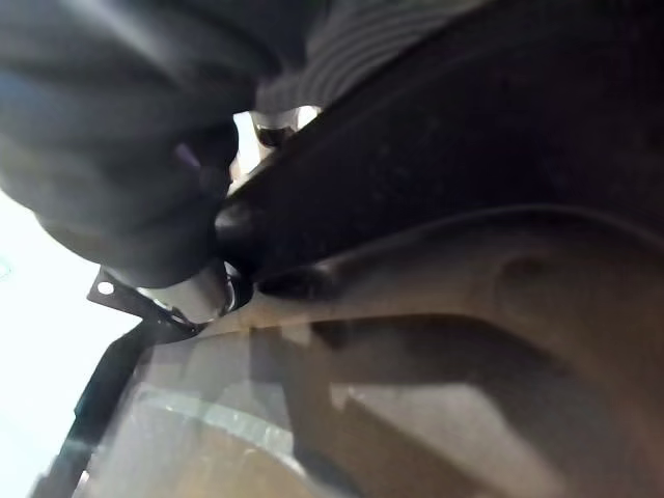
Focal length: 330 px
1. Given pixel (498, 131) and pixel (263, 202), return the one closer to the camera. Return JSON.
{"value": "pixel (498, 131)"}
2. From the camera's viewpoint, is pixel (425, 257) closer in than pixel (203, 161)? Return JSON.
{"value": false}
3. Would pixel (455, 311) be more than 53 millimetres from the camera in this shot? Return JSON.
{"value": true}
4. Say the depth of pixel (291, 392). Measure in mm. Return JSON.
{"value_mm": 106}
5. What's the range from the camera to pixel (482, 276)? Measure in mm. Return JSON.
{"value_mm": 76}
6. What's the distance between pixel (263, 202) and pixel (498, 131)? Measure in mm. Return JSON.
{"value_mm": 57}
